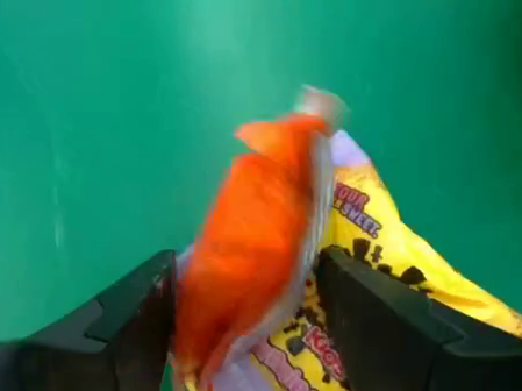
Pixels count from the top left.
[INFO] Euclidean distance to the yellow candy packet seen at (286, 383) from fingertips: 0.031 metres
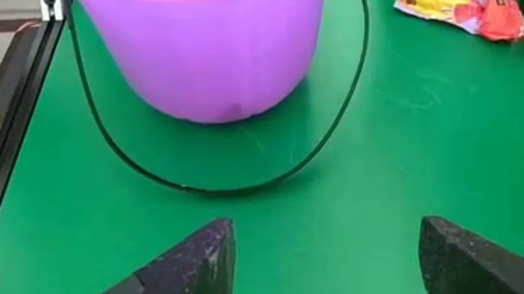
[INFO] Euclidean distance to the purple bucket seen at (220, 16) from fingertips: 0.159 metres
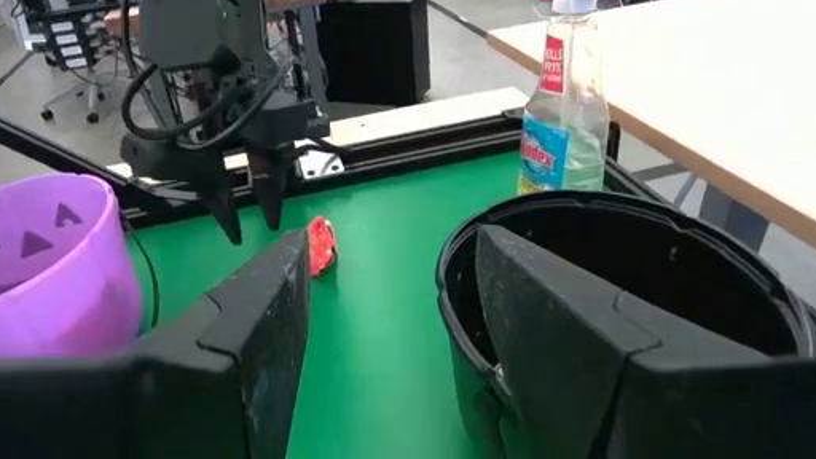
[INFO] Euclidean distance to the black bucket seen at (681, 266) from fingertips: 0.297 metres
